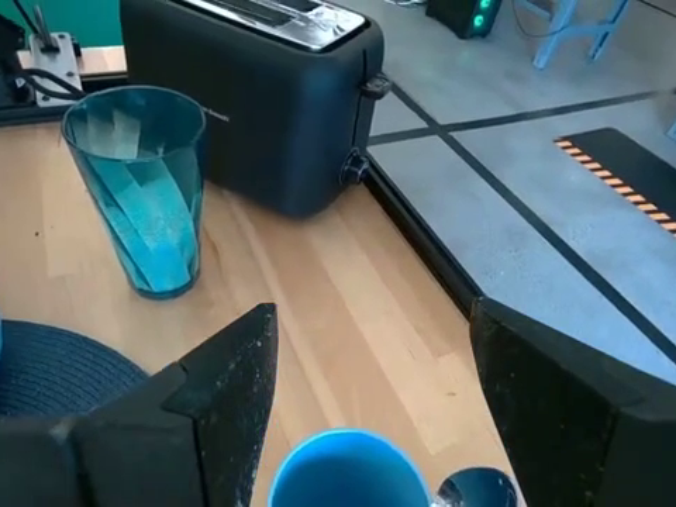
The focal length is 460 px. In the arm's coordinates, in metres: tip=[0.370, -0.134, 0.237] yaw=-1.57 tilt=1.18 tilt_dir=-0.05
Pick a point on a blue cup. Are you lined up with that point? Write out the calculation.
Blue cup: at (347, 469)
Going straight down, the gripper lands: below the image
Error right in the image ≈ 0.023 m
Error up in the image ≈ 0.033 m
Image right, in the arm's axes = (cos(yaw), sin(yaw)) = (cos(-1.57), sin(-1.57)) = (0.001, -1.000)
Image up, in the arm's axes = (-sin(yaw), cos(yaw)) = (1.000, 0.001)
Move = error right × image right + error up × image up = 0.023 × (0.001, -1.000) + 0.033 × (1.000, 0.001) = (0.033, -0.023) m
Goal = tip + move = (0.370, -0.134) + (0.033, -0.023) = (0.403, -0.157) m
Length of the move = √(0.033² + (-0.023)²) = 0.040 m
Lined up (within 0.02 m)? 0.040 ≥ 0.02, so no
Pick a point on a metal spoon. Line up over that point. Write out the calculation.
Metal spoon: at (475, 486)
Going straight down, the gripper lands: below the image
Error right in the image ≈ 0.066 m
Error up in the image ≈ 0.004 m
Image right, in the arm's axes = (cos(yaw), sin(yaw)) = (cos(-1.57), sin(-1.57)) = (0.001, -1.000)
Image up, in the arm's axes = (-sin(yaw), cos(yaw)) = (1.000, 0.001)
Move = error right × image right + error up × image up = 0.066 × (0.001, -1.000) + 0.004 × (1.000, 0.001) = (0.004, -0.066) m
Goal = tip + move = (0.370, -0.134) + (0.004, -0.066) = (0.374, -0.200) m
Length of the move = √(0.004² + (-0.066)²) = 0.066 m
Lined up to begin with (within 0.02 m)? 0.066 ≥ 0.02, so no
